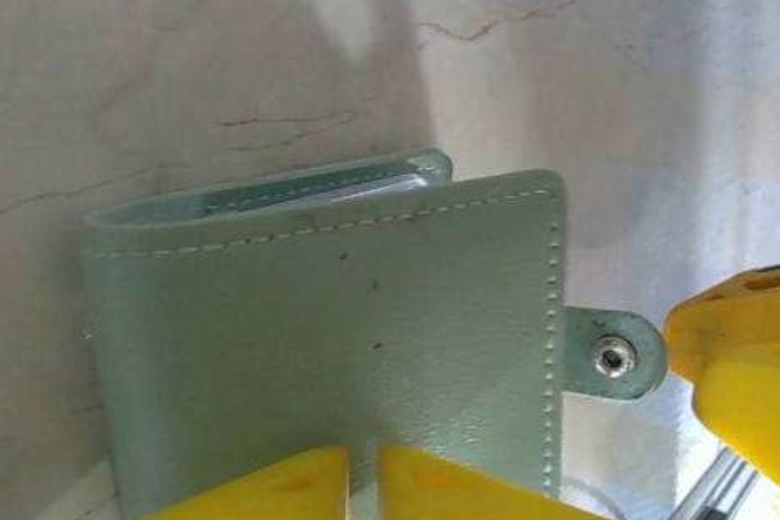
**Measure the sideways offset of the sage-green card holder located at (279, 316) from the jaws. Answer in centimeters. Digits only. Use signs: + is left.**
+1.1

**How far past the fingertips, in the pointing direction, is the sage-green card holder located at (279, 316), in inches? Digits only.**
0.3

